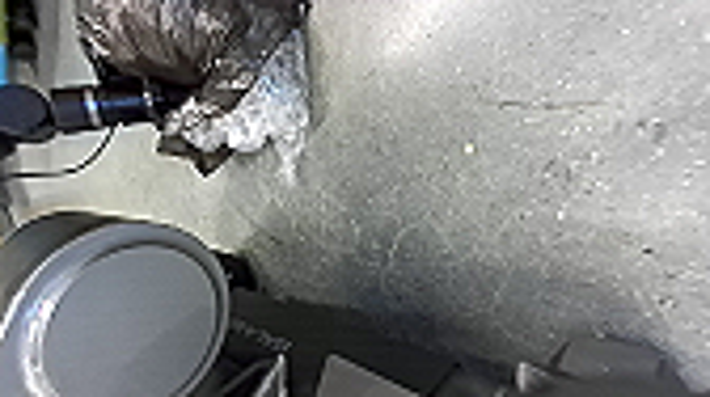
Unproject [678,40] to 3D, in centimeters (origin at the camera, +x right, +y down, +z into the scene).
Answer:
(20.9, -10.2, 24.6)

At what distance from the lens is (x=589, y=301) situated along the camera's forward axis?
31.8 centimetres

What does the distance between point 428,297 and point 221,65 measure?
35.8 cm

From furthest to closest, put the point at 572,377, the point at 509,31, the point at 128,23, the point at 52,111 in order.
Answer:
the point at 52,111
the point at 128,23
the point at 509,31
the point at 572,377

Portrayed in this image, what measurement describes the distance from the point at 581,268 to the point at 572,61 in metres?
0.166

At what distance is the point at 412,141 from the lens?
0.395m

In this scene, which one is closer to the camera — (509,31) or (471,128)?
(509,31)

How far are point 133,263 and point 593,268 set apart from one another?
1.125 feet

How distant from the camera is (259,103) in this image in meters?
0.503

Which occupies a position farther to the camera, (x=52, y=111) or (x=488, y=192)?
(x=52, y=111)

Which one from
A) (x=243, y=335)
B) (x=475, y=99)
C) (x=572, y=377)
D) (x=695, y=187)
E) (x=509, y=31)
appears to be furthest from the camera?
(x=243, y=335)

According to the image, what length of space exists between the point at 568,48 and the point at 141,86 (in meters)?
0.465

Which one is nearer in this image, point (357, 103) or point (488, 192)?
point (488, 192)

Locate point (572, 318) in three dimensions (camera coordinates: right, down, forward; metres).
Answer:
(0.190, 0.105, 0.331)

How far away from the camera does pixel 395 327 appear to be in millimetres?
477

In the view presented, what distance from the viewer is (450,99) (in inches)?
14.06

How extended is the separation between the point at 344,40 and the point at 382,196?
0.179 meters

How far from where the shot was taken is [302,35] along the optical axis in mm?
457

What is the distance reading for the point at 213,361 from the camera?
29.3cm

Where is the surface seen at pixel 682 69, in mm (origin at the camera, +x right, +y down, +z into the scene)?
(213, -84, 247)

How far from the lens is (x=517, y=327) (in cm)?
36.7

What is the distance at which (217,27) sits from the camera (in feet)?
1.376

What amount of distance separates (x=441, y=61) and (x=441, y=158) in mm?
91
